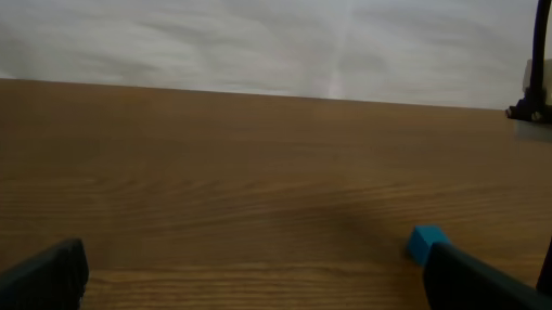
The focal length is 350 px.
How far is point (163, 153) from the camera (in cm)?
45.3
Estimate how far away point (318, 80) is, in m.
0.66
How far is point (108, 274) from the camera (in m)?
0.29
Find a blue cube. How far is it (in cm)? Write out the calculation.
Position in the image: (419, 246)
Opposite edges: (410, 254), (439, 228)
Size in the image = √((439 − 410)² + (254 − 228)²) = 39 px
True size ≈ 3.9 cm
Depth = focal length × true size ÷ size in the image = 350 × 3.9 ÷ 39 = 35.0 cm
